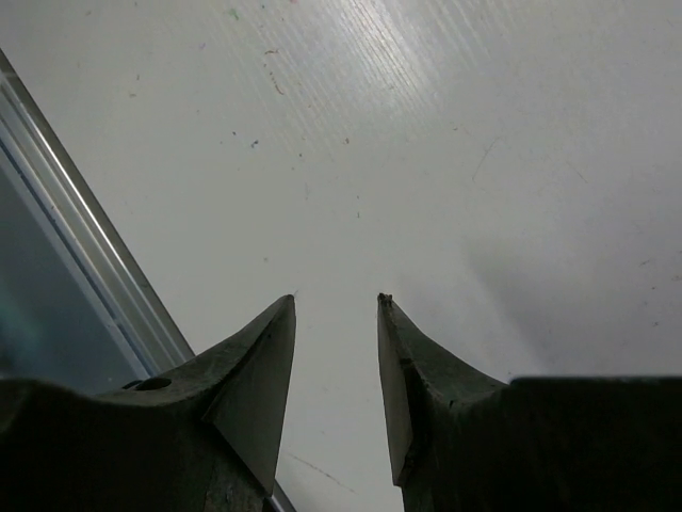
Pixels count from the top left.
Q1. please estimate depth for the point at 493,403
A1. around 0.039 m

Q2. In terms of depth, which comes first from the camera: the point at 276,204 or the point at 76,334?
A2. the point at 276,204

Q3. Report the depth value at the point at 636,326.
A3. around 0.180 m

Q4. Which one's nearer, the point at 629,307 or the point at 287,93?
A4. the point at 629,307

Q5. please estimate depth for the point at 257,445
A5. around 0.094 m

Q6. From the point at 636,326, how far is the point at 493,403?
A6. around 0.180 m

